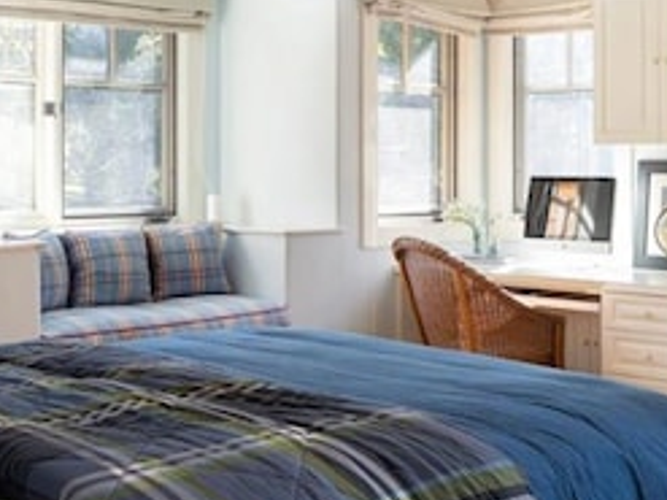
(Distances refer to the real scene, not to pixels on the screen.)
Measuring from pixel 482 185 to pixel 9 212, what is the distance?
100 inches

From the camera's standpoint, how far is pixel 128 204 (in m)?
5.96

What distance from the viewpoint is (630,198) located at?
18.2 feet

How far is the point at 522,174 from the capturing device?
6218mm

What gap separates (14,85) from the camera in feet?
18.2

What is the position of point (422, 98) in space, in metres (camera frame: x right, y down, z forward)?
(0.50, -0.84, 6.14)

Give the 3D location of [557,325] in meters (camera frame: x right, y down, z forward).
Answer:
(1.09, 0.36, 5.40)

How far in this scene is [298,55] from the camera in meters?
5.67

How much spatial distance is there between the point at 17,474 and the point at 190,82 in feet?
15.3

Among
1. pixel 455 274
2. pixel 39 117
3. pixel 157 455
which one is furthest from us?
pixel 39 117

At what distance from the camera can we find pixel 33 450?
1.66m

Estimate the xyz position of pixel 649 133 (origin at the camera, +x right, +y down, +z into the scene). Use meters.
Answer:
(1.47, -0.54, 5.09)

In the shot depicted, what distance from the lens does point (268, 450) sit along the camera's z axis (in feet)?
5.53

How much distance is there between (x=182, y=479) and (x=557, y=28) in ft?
15.5

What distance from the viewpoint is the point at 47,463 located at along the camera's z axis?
63.5 inches

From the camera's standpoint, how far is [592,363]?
5.49 m

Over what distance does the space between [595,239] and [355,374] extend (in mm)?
3610

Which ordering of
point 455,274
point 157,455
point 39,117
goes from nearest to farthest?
1. point 157,455
2. point 455,274
3. point 39,117

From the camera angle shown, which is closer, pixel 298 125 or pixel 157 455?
pixel 157 455

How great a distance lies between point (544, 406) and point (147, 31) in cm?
430

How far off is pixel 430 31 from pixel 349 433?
15.1 feet

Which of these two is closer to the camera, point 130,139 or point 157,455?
point 157,455
